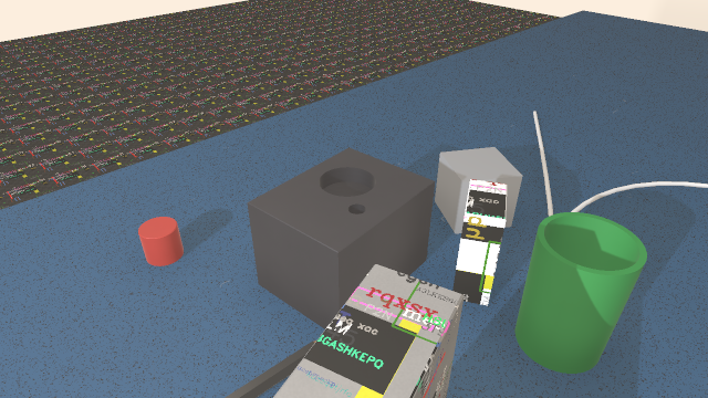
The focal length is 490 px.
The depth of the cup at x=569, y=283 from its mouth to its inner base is 7.7 centimeters.
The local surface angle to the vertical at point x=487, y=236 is 0°.
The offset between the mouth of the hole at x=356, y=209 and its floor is 0.7 centimeters.
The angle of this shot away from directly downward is 57°.
